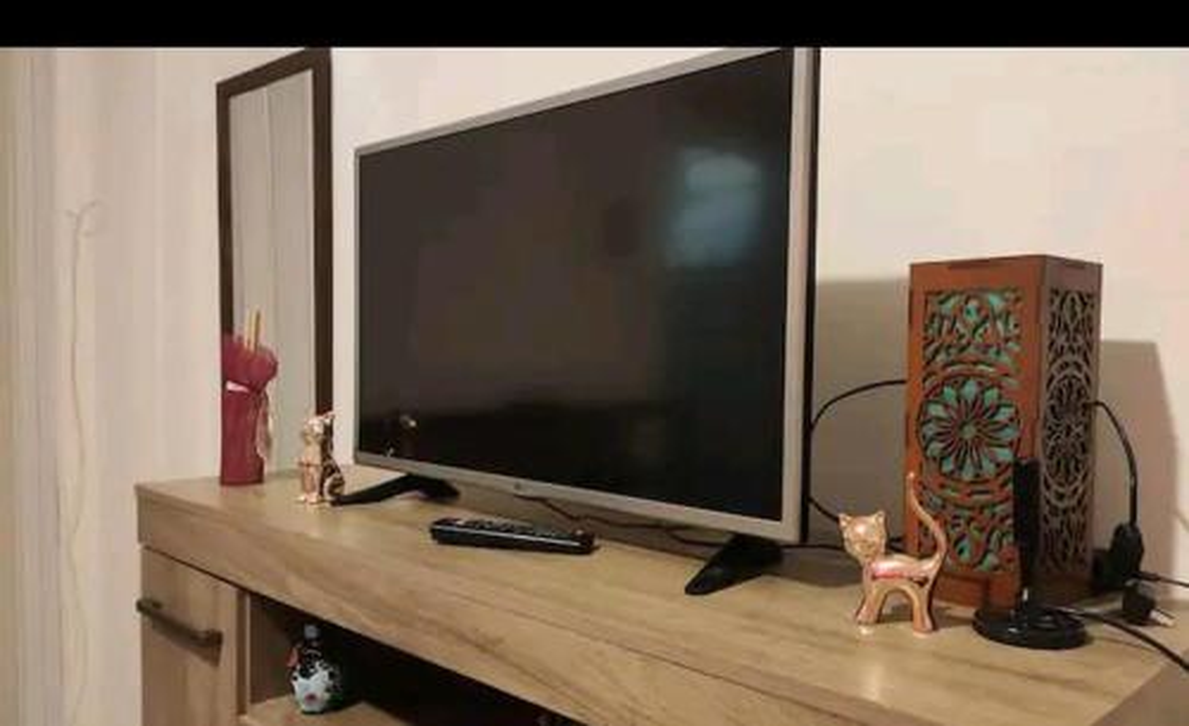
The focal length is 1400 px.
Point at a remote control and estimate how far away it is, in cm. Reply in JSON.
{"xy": [510, 536], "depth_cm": 134.3}
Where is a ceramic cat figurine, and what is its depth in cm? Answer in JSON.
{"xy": [895, 565], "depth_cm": 109.6}
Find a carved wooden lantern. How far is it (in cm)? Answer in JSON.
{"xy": [1004, 415], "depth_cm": 113.3}
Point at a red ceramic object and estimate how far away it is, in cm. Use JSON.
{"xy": [243, 410], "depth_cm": 170.1}
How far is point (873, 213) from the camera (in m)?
1.42
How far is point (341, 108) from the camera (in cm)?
204.1
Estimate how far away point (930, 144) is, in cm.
137.4
